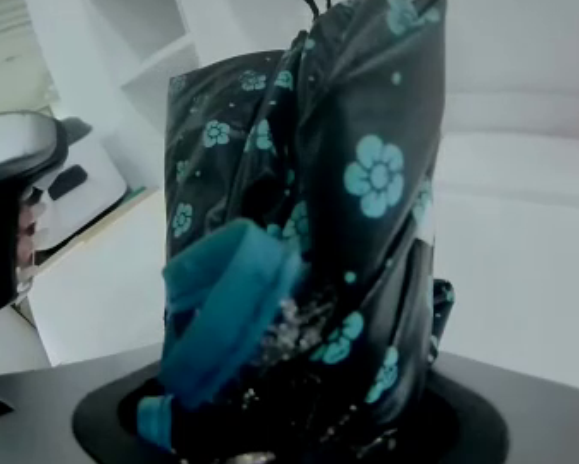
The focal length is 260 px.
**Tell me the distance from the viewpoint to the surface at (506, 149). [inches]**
It's about 12.7 inches away.

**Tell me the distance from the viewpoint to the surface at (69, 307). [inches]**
It's about 12.3 inches away.

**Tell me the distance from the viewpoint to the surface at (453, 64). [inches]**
It's about 13.9 inches away.

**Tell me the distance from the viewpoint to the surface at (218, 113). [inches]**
It's about 3.2 inches away.

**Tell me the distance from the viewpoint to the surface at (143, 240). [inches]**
It's about 15.9 inches away.

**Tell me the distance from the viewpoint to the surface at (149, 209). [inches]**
It's about 19.6 inches away.

